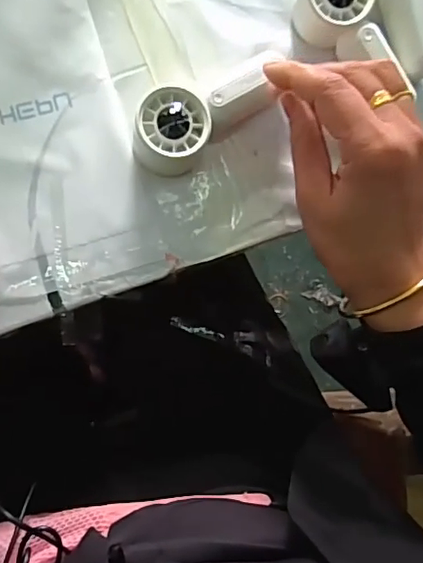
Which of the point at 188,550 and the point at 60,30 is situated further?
the point at 60,30

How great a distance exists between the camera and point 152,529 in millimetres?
326

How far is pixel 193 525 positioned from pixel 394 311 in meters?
0.180

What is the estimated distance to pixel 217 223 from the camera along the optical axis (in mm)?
376

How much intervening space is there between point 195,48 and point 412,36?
0.146 metres

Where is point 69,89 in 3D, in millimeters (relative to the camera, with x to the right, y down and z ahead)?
(-93, -124, 365)

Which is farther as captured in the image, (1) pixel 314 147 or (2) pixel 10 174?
(2) pixel 10 174

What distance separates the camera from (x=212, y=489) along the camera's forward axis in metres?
0.404

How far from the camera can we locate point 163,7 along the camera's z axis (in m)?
0.384

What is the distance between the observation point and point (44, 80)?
0.363 m

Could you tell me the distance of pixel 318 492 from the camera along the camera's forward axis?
33.1cm

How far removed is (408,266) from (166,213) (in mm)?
156

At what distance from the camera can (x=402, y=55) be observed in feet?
1.277

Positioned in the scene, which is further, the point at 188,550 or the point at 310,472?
the point at 310,472

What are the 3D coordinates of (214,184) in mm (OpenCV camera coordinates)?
(2, -65, 379)

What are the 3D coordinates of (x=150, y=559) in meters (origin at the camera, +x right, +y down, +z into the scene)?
(-0.035, 0.157, 0.291)

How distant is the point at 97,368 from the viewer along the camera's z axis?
508mm

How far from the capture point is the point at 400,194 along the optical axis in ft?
0.949

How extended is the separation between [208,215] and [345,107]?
4.72 inches

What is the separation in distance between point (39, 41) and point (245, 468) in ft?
1.126

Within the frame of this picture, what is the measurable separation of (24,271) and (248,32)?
0.733 ft
